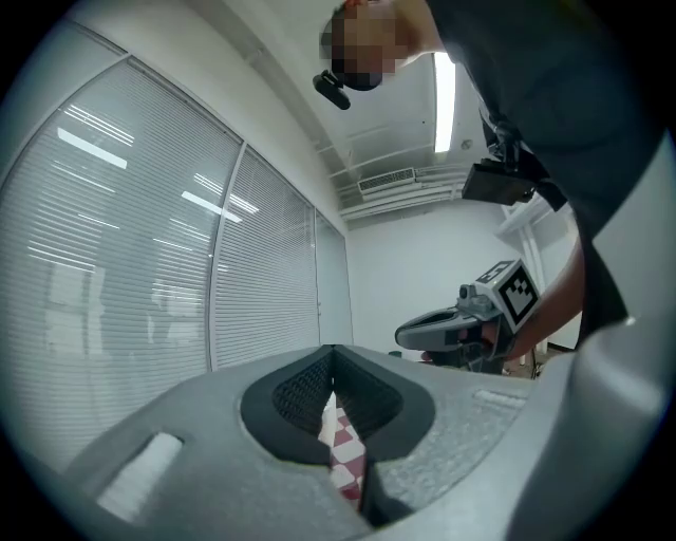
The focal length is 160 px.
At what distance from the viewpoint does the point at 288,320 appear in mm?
1257

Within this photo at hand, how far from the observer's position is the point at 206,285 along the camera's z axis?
0.70 meters

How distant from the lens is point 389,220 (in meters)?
2.81

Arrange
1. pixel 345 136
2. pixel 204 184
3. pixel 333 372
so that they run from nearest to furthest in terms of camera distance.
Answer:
pixel 333 372, pixel 204 184, pixel 345 136

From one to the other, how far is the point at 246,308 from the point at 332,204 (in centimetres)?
225.5

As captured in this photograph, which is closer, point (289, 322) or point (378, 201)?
point (289, 322)

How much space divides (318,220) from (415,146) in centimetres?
205.6

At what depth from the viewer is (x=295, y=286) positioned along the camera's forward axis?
1448 millimetres

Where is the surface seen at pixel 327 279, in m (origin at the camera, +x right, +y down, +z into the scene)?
(-0.117, 0.144, 2.140)

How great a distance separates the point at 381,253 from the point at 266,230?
2054 millimetres

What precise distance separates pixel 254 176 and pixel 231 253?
76.2 cm

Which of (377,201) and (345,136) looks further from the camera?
(377,201)

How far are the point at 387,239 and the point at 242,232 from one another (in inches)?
93.72

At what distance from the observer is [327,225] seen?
8.258 feet

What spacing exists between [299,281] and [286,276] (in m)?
0.19

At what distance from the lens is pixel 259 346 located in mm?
913

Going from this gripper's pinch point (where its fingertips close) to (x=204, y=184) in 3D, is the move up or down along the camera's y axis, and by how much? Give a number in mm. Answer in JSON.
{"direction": "up", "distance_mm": 582}

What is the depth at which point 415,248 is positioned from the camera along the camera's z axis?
2595 mm

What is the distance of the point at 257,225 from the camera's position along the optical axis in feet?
3.79

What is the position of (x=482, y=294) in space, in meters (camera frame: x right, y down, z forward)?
(0.171, 0.030, 0.148)

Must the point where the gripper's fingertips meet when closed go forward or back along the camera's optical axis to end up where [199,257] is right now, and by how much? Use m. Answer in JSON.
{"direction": "forward", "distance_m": 0.584}

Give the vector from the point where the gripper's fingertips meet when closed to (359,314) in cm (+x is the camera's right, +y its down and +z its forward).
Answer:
(39.3, 74.1, 259.3)

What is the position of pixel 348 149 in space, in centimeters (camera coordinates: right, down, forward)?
(18.5, -193.2, 222.7)

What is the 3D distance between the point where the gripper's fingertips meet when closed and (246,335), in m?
0.99

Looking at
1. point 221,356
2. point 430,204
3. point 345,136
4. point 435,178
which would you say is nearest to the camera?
point 221,356

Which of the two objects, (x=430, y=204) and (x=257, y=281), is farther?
(x=430, y=204)

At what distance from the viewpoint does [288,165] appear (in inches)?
65.27
